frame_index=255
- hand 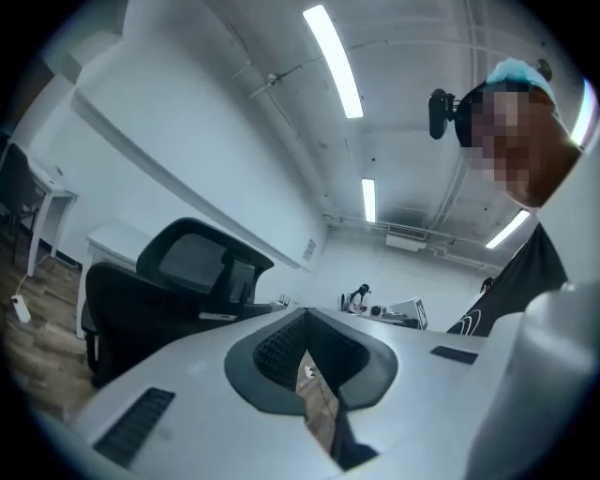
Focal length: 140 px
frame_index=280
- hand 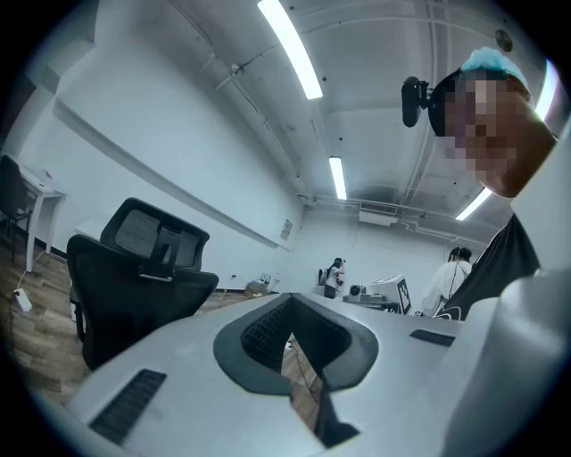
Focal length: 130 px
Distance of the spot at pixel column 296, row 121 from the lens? about 6.5 feet
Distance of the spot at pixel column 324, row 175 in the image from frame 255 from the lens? about 9.2 feet
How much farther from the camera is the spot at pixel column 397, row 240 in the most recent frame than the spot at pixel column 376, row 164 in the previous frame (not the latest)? 2.6 feet
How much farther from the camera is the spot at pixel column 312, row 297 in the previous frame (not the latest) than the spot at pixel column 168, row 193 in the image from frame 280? 8.1 feet
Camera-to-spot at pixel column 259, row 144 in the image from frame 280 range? about 7.8 feet
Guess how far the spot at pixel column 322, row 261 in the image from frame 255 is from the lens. about 13.8 feet
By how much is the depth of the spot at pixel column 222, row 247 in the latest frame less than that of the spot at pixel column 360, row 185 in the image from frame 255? 1.2 feet
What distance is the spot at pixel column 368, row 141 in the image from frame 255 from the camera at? about 6.1 feet
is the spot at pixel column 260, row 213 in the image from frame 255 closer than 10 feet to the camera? yes
